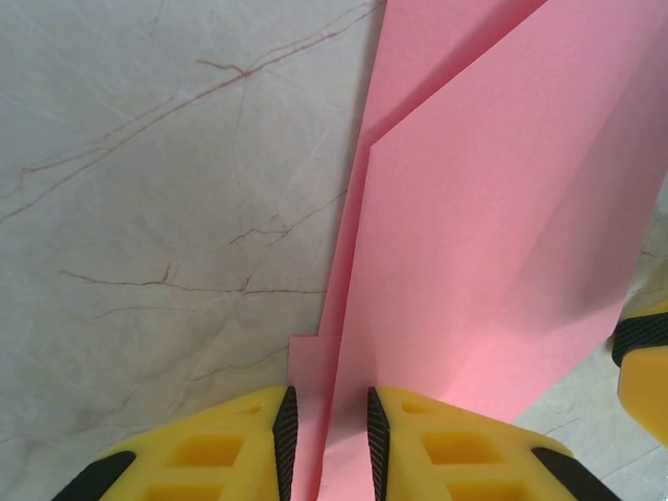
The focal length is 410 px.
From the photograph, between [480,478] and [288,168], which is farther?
[288,168]

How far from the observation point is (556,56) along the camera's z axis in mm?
88

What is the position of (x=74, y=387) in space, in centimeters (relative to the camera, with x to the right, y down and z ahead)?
(-4.7, 2.5, 7.6)

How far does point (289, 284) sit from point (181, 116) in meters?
0.037

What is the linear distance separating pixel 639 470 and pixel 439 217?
0.153 metres

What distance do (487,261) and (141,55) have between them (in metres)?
0.083

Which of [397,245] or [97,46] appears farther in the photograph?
[397,245]

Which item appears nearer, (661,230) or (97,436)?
(97,436)

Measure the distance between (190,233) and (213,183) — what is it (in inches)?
0.40

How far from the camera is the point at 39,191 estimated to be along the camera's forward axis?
0.064m

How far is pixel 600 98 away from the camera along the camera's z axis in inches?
3.78

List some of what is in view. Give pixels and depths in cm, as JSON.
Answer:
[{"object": "folded pink sheet", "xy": [491, 240], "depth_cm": 9.7}]

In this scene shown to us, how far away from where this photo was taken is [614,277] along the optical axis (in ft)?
0.386

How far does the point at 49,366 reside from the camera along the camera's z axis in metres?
0.073

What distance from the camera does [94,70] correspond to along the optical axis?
0.062 metres

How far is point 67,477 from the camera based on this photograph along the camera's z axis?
0.266 ft

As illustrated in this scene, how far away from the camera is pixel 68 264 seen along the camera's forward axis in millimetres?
69

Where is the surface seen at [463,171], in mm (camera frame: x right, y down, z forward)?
(29, -17, 88)
